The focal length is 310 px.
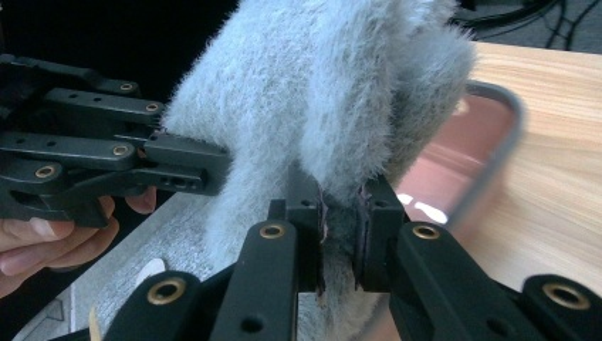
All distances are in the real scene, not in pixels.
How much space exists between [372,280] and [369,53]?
0.062m

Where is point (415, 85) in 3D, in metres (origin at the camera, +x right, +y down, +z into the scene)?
(0.036, -0.026, 0.095)

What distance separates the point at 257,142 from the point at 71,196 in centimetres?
6.8

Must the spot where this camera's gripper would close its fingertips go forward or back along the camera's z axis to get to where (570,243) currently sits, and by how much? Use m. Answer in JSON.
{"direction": "forward", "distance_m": 0.112}

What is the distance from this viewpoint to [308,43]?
10.0 cm

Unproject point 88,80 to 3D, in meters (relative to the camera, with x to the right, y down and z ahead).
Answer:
(-0.104, -0.044, 0.150)

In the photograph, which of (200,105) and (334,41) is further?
(200,105)

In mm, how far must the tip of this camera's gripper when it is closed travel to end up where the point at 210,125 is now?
52

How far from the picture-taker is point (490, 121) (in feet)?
0.812

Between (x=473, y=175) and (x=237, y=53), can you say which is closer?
(x=237, y=53)

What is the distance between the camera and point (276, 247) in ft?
0.217

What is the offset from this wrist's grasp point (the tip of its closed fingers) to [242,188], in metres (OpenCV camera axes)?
(-0.032, 0.000, 0.008)

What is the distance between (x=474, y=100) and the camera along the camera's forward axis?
245mm

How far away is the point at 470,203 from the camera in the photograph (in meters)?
0.194

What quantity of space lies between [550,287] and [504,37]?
1.514m

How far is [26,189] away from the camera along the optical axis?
99 millimetres

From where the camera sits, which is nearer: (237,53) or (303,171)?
(303,171)

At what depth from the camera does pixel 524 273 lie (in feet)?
0.739

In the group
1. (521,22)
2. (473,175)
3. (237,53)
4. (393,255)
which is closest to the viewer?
(393,255)

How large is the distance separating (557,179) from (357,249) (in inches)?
10.15

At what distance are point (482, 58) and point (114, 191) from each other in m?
0.410

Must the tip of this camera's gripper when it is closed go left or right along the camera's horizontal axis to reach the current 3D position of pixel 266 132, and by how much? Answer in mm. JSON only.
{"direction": "left", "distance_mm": 22}

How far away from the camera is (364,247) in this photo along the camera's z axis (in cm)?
8.4

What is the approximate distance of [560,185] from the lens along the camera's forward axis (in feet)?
0.820

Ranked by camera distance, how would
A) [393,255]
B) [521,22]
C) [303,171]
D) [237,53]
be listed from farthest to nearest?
1. [521,22]
2. [237,53]
3. [303,171]
4. [393,255]

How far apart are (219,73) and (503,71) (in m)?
0.352

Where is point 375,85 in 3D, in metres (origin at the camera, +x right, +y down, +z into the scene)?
(0.024, -0.027, 0.097)
